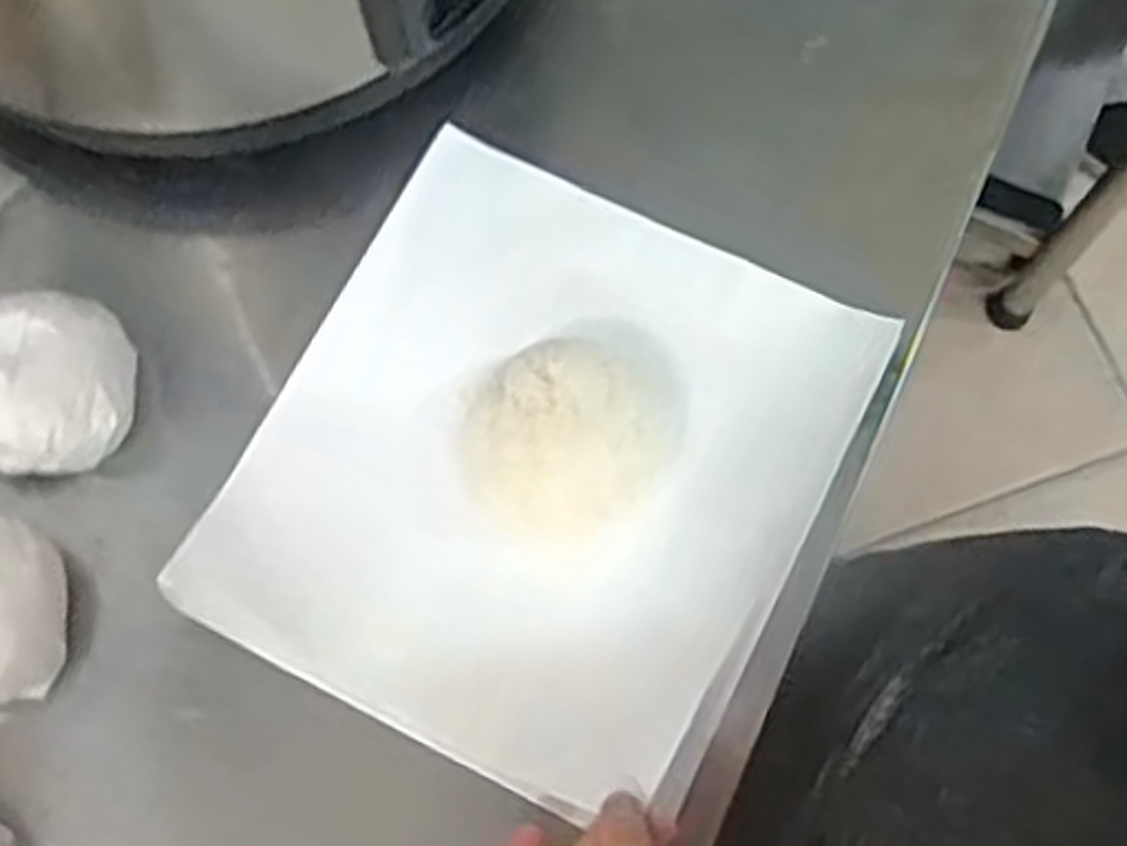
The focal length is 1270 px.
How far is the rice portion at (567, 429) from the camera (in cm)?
57.4
